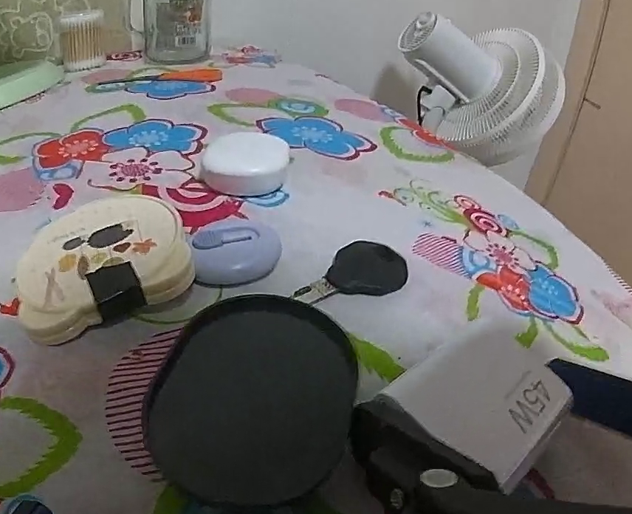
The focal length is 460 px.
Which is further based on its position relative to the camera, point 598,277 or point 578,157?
point 578,157

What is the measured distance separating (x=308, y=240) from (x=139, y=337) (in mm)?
92

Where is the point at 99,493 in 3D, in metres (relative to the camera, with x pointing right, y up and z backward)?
(-0.059, -0.063, -0.101)

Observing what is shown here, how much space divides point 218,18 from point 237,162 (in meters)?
0.506

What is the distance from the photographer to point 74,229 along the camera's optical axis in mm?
177

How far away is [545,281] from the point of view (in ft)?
0.739

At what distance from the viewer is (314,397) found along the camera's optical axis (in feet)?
0.396

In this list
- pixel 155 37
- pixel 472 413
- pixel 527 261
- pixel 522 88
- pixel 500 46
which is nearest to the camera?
pixel 472 413

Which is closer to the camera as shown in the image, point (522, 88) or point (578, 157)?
point (522, 88)

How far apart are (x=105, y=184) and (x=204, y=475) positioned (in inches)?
7.43

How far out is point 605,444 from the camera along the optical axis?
144 mm

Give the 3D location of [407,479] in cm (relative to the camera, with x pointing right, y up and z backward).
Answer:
(2.1, -4.5, -8.5)

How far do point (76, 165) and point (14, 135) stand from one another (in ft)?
0.360

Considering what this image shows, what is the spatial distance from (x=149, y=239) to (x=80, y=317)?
42 mm

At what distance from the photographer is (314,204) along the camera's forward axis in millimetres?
239

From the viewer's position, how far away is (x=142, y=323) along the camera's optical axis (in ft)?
0.505

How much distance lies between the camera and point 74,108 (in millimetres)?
350

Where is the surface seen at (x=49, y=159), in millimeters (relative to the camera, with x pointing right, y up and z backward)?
(-169, 74, -260)

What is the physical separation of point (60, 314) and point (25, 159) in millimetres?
185

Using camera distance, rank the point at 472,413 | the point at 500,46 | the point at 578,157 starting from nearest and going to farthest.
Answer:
the point at 472,413
the point at 500,46
the point at 578,157

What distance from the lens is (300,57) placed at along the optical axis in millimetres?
729

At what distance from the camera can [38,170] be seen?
24.8cm

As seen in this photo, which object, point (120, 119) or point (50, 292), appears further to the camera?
point (120, 119)
